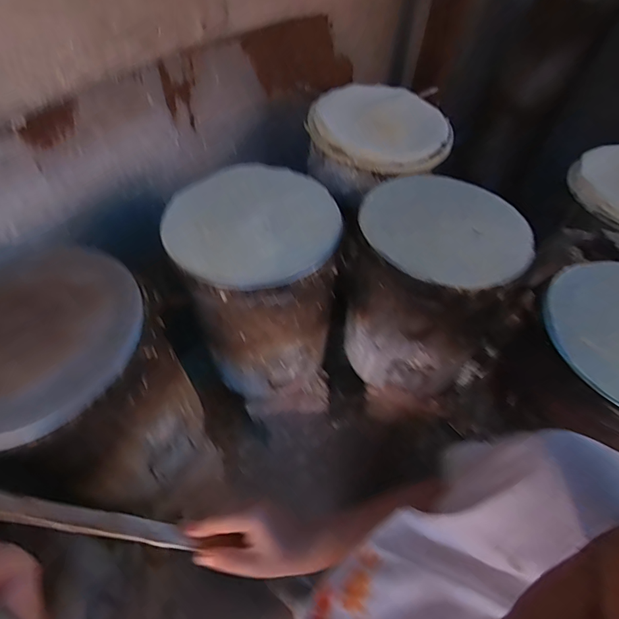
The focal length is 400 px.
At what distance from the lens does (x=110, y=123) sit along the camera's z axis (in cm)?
96.9

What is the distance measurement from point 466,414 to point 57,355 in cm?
98.0

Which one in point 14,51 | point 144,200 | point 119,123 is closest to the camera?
point 14,51

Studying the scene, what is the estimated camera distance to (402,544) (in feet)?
0.994

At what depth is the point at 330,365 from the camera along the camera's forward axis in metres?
1.555

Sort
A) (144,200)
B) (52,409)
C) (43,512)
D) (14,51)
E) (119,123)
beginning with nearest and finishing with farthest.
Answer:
(43,512), (52,409), (14,51), (119,123), (144,200)

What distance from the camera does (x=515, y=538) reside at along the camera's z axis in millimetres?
209

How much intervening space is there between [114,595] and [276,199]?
1.139 meters

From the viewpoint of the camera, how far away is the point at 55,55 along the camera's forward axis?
0.853 meters

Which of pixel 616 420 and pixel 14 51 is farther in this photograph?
pixel 14 51

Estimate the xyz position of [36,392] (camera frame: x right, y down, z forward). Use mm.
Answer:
(-405, 124, 592)

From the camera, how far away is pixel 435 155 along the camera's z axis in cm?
110.2

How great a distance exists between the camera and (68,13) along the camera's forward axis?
828 mm

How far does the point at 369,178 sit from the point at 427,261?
1.203 feet

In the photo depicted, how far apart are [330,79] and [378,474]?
54.41 inches

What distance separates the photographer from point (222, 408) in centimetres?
152.2

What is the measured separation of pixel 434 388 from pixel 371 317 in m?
0.315

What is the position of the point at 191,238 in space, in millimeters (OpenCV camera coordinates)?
(-234, -141, 795)

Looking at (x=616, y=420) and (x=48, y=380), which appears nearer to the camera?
(x=48, y=380)

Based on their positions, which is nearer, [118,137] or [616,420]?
[616,420]

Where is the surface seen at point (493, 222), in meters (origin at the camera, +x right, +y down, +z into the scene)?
(0.410, -0.194, 0.888)

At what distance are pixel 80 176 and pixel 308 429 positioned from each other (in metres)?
1.048

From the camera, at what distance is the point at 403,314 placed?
0.894 meters
